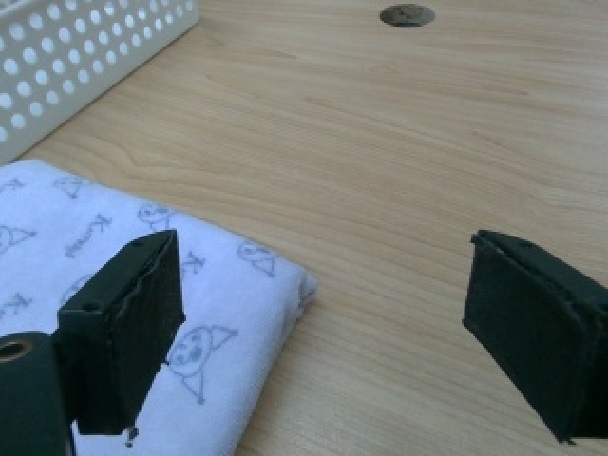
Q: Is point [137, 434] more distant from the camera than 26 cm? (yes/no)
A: No.
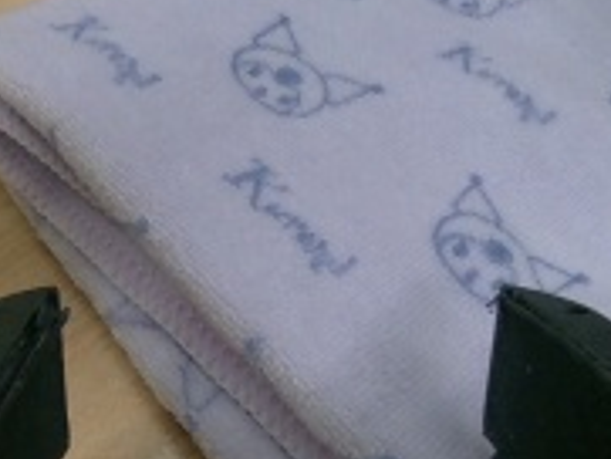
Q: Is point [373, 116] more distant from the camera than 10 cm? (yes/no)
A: Yes.
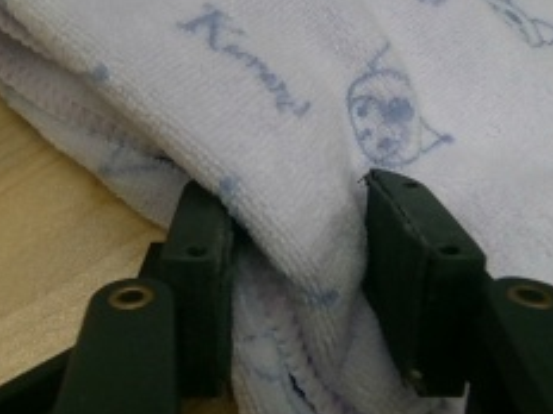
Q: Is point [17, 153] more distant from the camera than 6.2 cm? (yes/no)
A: Yes.
